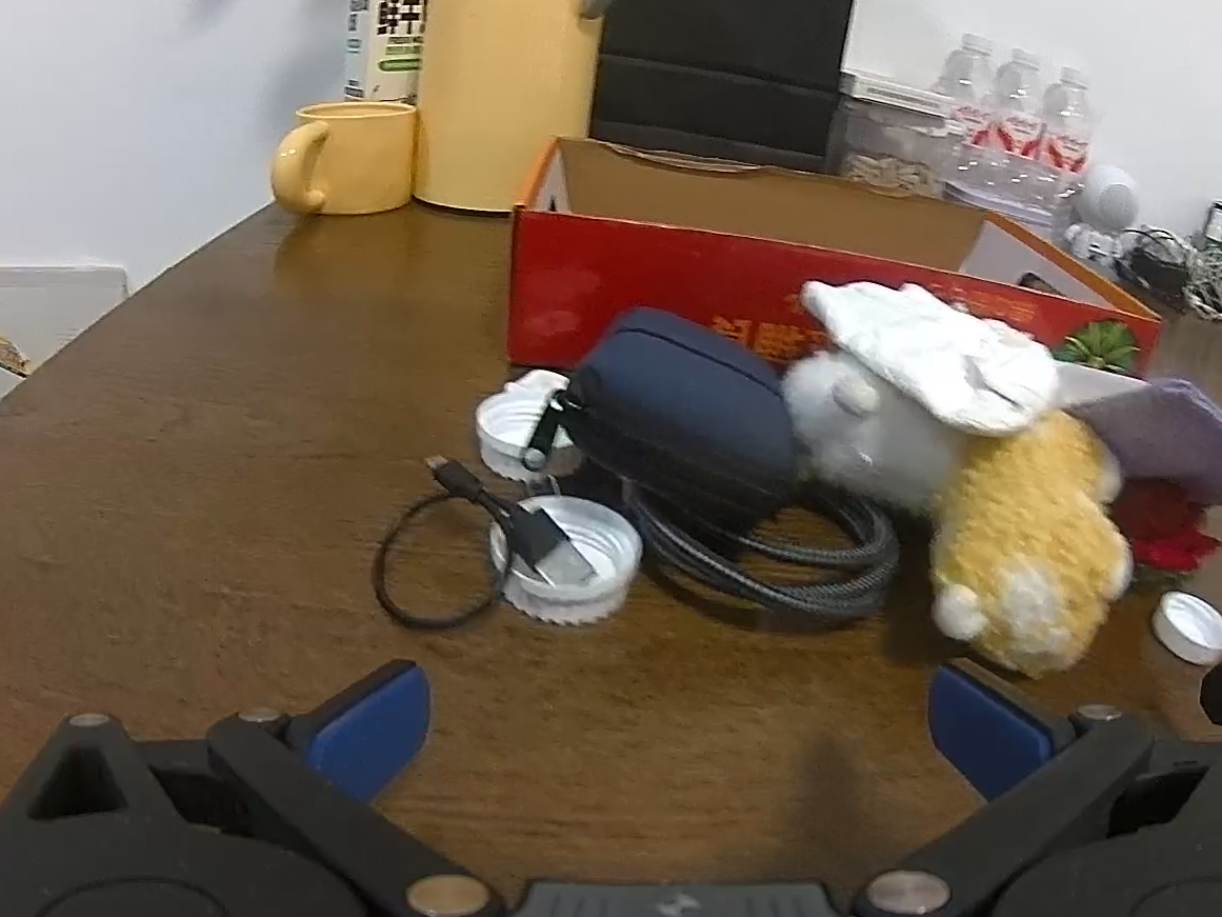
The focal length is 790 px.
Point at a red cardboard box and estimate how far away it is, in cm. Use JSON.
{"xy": [712, 242], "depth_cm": 31.7}
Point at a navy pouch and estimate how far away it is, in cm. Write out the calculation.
Pixel: (676, 409)
Opposite edges: (569, 381), (794, 441)
Size in the image = √((794 - 569)² + (441 - 381)²) = 233 px
Real size ≈ 6.7 cm
Depth = focal length × real size / size in the image = 790 × 6.7 / 233 = 22.7 cm
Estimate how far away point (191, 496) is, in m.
0.227
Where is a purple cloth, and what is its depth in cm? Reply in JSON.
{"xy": [1161, 427], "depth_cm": 21.5}
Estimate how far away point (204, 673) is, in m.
0.170
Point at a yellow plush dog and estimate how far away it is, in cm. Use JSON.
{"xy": [1027, 556], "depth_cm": 19.2}
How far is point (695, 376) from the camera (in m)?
0.238
